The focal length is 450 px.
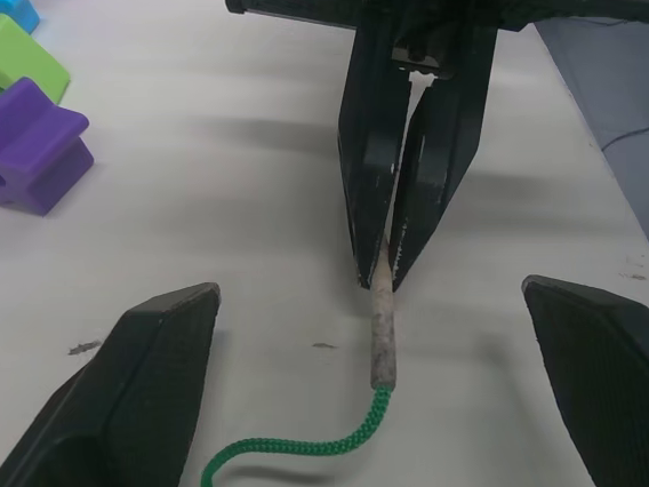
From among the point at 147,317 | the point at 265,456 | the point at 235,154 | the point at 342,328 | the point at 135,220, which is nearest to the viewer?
the point at 147,317

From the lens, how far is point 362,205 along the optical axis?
0.106 metres

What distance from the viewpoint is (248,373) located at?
10.9 cm

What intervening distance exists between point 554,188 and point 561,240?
0.086 feet

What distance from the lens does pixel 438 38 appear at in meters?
0.119

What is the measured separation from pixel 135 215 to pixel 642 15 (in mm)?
145

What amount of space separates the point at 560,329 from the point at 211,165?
0.122 metres

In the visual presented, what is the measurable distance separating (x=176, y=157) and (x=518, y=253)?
12.1cm

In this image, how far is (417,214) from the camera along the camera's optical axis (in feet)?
0.347

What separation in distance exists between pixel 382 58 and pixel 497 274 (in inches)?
2.70

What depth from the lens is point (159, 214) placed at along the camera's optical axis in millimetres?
145

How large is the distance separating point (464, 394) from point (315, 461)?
0.039 meters

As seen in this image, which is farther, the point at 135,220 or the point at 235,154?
the point at 235,154

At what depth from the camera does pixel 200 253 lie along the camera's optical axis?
0.441ft

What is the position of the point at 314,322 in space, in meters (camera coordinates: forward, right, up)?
(0.119, -0.003, -0.021)

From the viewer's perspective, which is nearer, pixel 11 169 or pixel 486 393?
pixel 486 393

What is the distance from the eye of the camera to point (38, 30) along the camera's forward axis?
0.226 metres

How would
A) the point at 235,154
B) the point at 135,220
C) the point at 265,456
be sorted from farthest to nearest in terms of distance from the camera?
the point at 235,154 → the point at 135,220 → the point at 265,456

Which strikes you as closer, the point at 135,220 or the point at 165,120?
the point at 135,220

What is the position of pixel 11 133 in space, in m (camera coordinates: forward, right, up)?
(0.134, -0.093, 0.033)

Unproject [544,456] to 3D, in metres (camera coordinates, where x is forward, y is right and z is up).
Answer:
(0.098, 0.049, -0.048)

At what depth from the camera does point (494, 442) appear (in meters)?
0.100

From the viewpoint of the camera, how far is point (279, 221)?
0.143 meters
